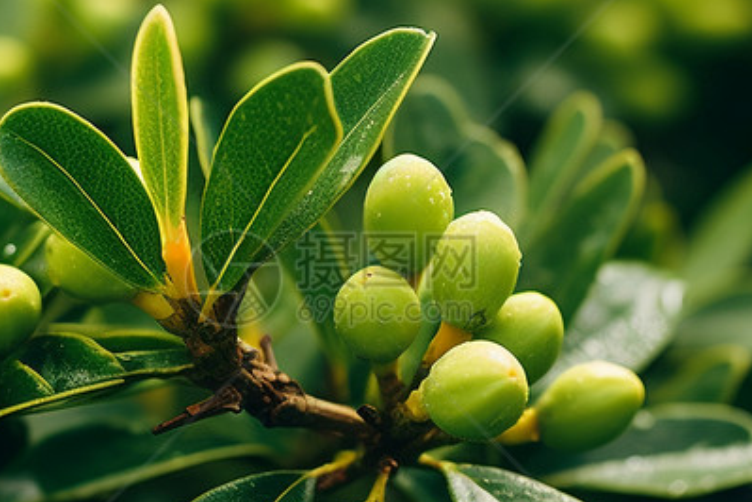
measured depth of the cluster of green berries at (468, 321):
0.164 meters
lens-to-point (261, 193) distance:
0.159 meters
point (179, 355) range from camera:
0.164 meters
depth to point (274, 501):
0.168 meters
point (206, 351) depth from viewpoint:
0.163 meters
dist point (274, 501) to the cluster of green berries at (468, 321):
0.027 meters
